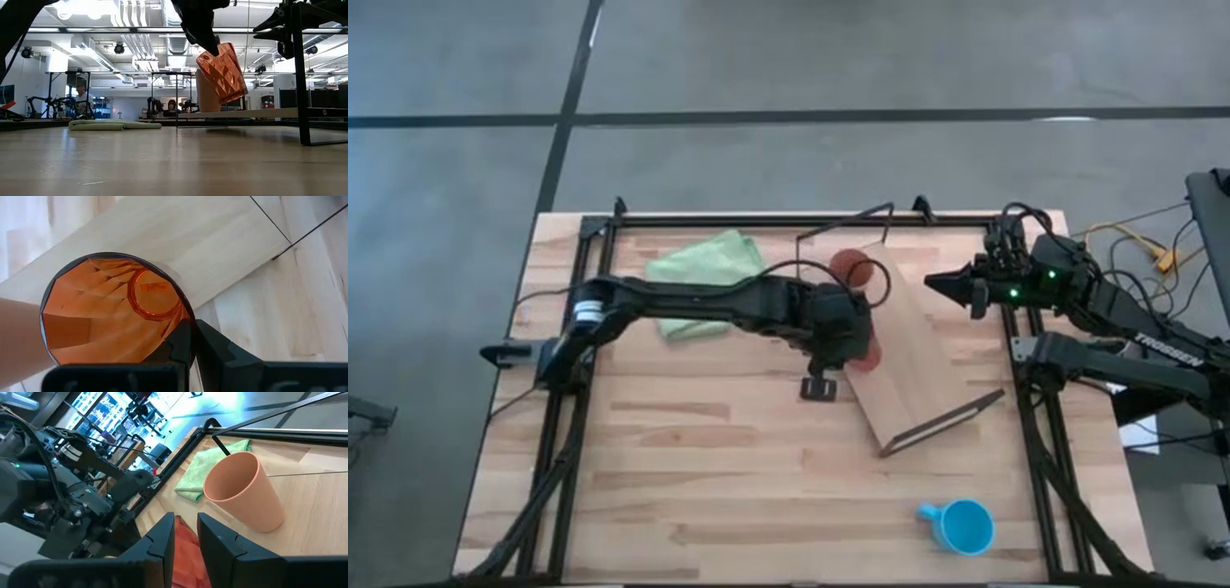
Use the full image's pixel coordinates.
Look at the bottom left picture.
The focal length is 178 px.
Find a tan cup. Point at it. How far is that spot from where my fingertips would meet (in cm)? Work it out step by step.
Where the fingertips would meet: at (190, 520), depth ≈ 10.9 cm
Tan cup: at (244, 492), depth ≈ 21.0 cm
Ahead = object depth − fingertip depth = 21.0 − 10.9 = 10.1 cm
Right of the fingertips ≈ 7.5 cm
Down from the fingertips ≈ -1.5 cm
Straight-line distance = √(ahead² + right² + down²) = √(10.1² + 7.5² + (-1.5)²) = 12.7 cm
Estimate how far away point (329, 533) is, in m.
0.229
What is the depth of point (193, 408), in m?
4.221
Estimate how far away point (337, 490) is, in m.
0.252
